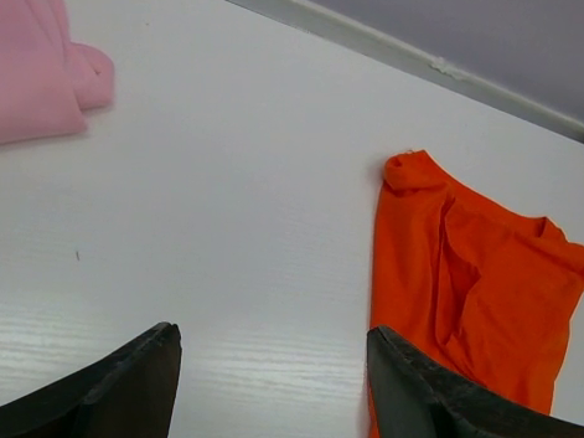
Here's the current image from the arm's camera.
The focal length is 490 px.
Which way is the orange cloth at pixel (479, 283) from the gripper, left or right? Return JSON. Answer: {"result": "right"}
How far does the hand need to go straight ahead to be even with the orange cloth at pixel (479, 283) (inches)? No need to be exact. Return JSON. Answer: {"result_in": 8}
